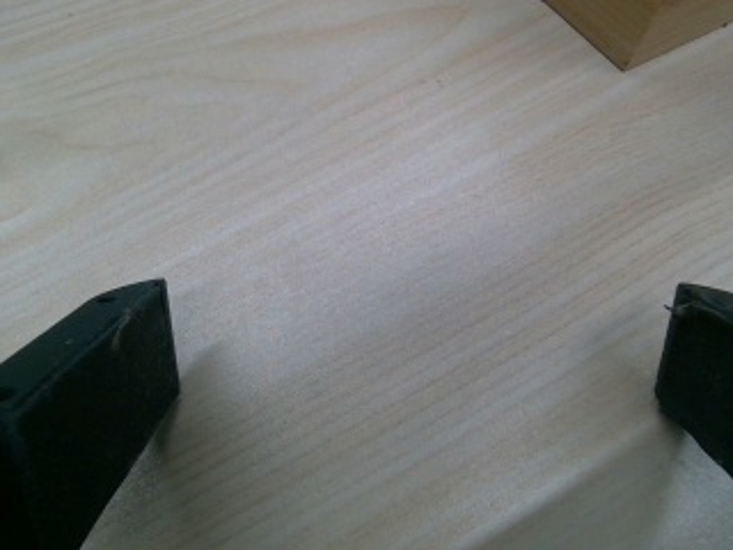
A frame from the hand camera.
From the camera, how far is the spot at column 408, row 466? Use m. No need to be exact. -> Maybe 0.09 meters.
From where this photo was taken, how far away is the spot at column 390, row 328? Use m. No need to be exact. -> 0.10 meters.
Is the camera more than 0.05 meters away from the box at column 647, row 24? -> Yep
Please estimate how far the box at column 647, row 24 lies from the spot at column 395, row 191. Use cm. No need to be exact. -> Looks like 8 centimeters.
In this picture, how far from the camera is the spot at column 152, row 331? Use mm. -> It's 78 millimeters away.
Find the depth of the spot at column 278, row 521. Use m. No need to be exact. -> The depth is 0.09 meters.
